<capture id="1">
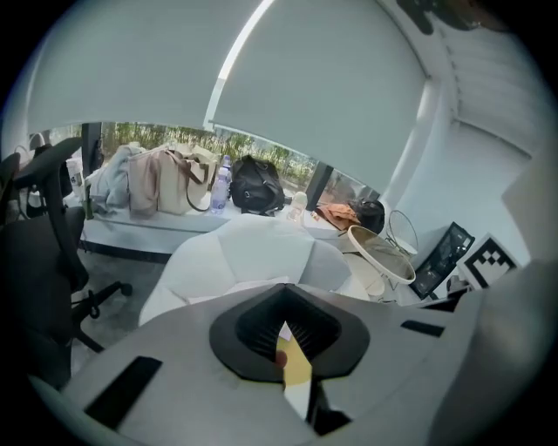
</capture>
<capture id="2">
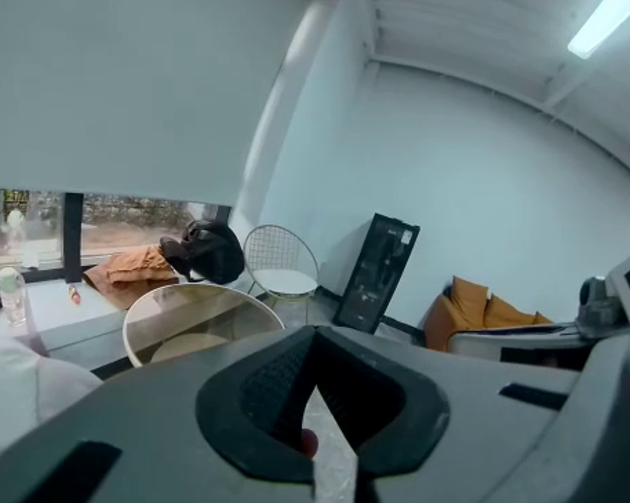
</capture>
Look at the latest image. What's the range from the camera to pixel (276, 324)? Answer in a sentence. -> Pixel (276, 324) is at a depth of 89.3 centimeters.
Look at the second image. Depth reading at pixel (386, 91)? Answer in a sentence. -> Measured from the camera, pixel (386, 91) is 170.0 centimeters away.
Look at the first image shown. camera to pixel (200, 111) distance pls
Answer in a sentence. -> Measured from the camera, pixel (200, 111) is 44.5 centimeters away.
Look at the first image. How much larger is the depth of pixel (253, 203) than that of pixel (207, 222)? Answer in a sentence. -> Pixel (253, 203) is more remote from the camera than pixel (207, 222) by 12.1 centimeters.
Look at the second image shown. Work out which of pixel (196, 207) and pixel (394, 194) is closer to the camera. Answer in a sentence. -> Measured from the camera, the closer of pixel (196, 207) and pixel (394, 194) is pixel (196, 207).
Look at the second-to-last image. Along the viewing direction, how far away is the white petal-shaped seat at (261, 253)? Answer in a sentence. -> The image puts the white petal-shaped seat at (261, 253) at a depth of 54.8 centimeters.
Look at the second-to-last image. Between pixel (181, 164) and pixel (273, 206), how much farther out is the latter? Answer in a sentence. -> From the camera, pixel (273, 206) is more distant than pixel (181, 164) by 31.1 centimeters.
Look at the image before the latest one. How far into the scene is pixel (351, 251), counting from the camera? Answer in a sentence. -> The distance from the camera to pixel (351, 251) comes out to 128.9 centimeters.
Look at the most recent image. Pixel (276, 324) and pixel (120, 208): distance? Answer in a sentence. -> A straight line from pixel (276, 324) to pixel (120, 208) would be 105.2 centimeters long.
